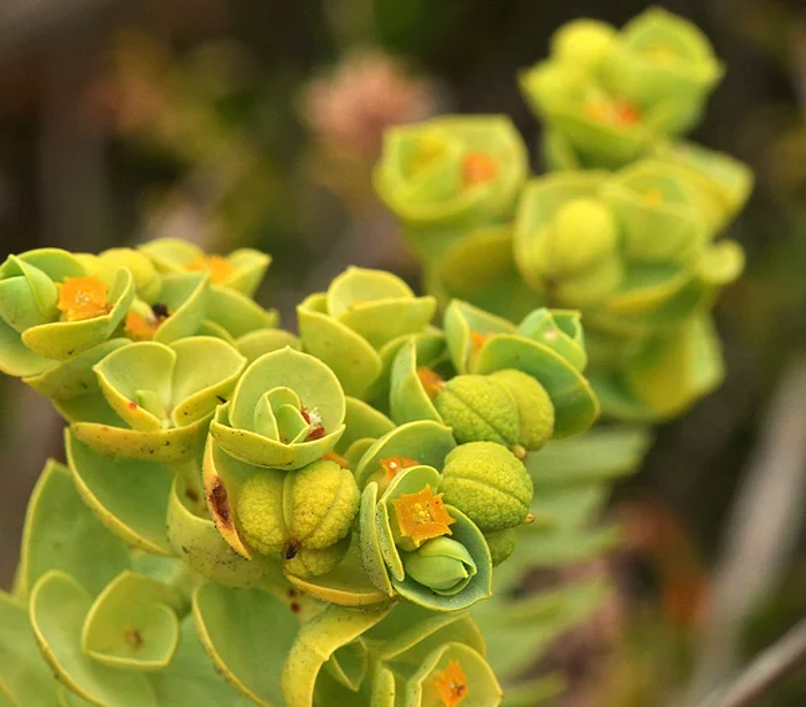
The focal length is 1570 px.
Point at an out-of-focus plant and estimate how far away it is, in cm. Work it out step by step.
Location: (589, 207)
Opposite edges: (524, 74), (705, 393)
Apparent size = √((705 - 524)² + (393 - 74)²) = 367 px
Real size ≈ 1.9 cm
Depth = focal length · real size / apparent size = 1570 · 1.9 / 367 = 8.1 cm
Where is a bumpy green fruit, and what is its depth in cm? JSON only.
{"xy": [298, 512], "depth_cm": 5.7}
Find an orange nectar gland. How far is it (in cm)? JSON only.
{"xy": [422, 515], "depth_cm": 5.7}
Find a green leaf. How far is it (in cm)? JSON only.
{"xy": [66, 536], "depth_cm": 6.7}
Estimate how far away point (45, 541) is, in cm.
6.6
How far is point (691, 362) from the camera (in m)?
0.082
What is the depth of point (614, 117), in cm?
8.3
